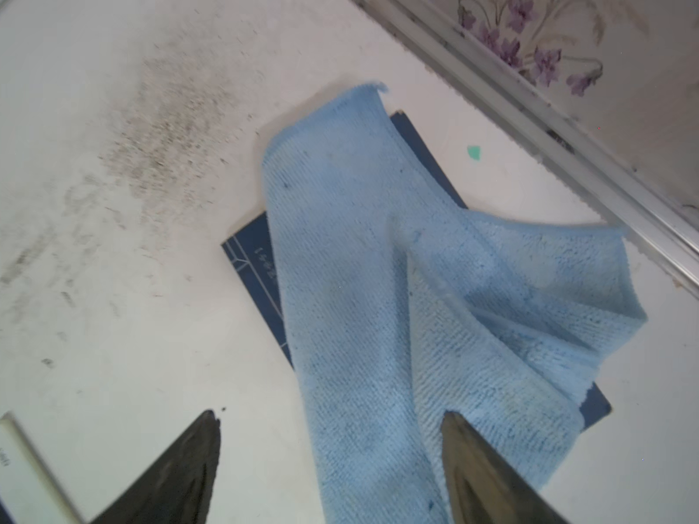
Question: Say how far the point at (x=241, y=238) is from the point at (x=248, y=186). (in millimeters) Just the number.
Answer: 34

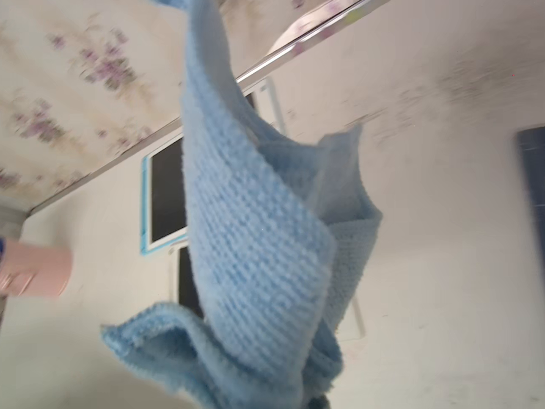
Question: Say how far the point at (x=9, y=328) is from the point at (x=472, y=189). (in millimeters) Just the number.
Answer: 860

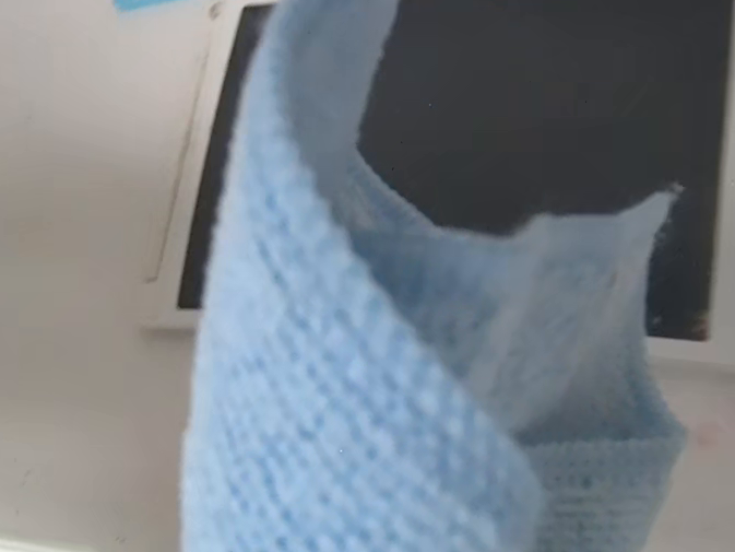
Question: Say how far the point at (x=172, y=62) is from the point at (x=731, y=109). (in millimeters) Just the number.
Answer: 246

